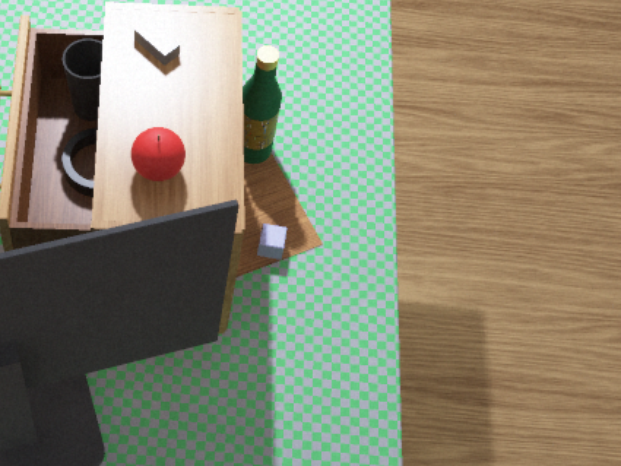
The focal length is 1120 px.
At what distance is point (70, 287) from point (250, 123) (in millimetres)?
540

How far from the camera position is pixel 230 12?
1.484m

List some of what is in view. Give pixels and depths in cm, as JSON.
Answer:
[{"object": "bottle", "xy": [260, 107], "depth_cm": 159.4}, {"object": "block", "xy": [272, 241], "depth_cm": 161.4}, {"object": "cup", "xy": [85, 65], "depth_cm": 150.1}]

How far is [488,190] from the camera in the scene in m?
2.846

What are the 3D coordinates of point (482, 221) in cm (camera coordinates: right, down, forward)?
(41.9, -2.9, 279.9)

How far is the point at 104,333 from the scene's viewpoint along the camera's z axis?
129.0 cm

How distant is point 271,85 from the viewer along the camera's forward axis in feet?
5.164

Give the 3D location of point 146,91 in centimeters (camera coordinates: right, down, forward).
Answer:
(-20.7, -18.0, 140.4)

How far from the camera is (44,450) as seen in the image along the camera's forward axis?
4.741 ft

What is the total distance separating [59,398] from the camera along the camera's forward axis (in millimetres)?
1483

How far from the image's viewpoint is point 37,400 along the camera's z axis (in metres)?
1.476

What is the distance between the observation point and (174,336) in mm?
1365
